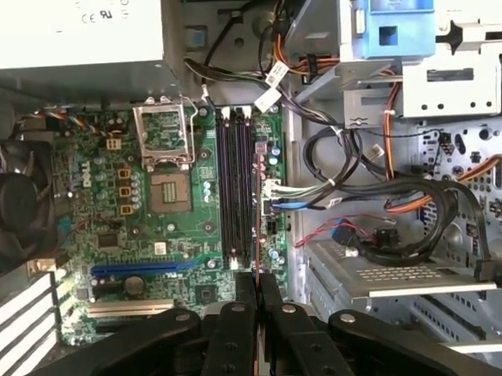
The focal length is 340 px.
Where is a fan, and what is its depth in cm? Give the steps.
Position in the image: (4, 225)
Opposite edges: (5, 140), (5, 273)
Size in the image = 273 − 140 = 133 px
Real size ≈ 9.2 cm
Distance from the camera = focal length × real size ÷ size in the image = 340 × 9.2 ÷ 133 = 23.5 cm
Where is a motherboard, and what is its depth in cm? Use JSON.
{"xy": [143, 232], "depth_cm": 35.4}
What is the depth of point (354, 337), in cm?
9.8
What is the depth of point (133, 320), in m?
0.361
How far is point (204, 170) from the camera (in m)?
0.350
